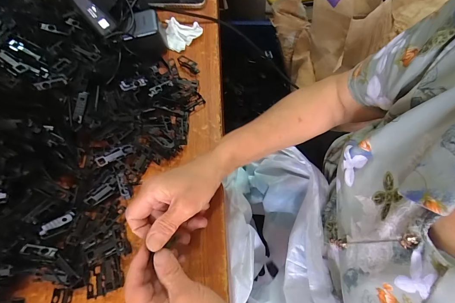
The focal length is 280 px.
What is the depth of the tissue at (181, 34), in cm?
50.2
